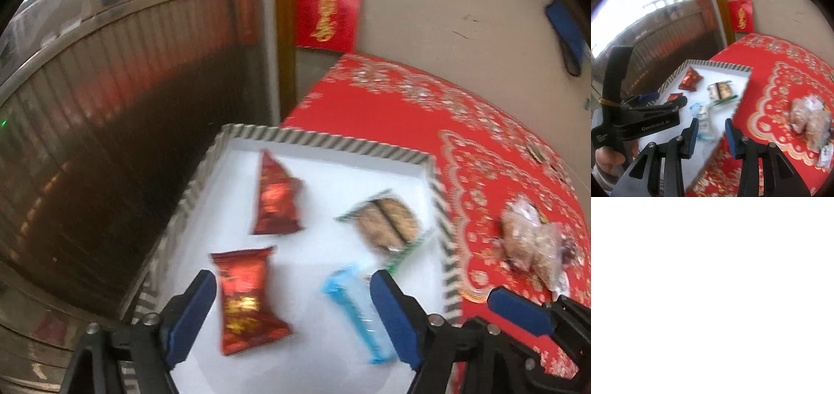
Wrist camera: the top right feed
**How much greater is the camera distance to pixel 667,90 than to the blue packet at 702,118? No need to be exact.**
Approx. 0.10m.

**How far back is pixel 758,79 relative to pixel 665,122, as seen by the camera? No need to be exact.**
Approx. 0.12m.

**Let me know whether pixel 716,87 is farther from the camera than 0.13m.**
Yep.

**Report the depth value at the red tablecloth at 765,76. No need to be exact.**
Approx. 0.23m.

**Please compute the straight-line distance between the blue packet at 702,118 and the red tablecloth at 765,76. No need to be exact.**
Approx. 0.21m.

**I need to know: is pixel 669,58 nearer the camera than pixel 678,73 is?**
Nope.

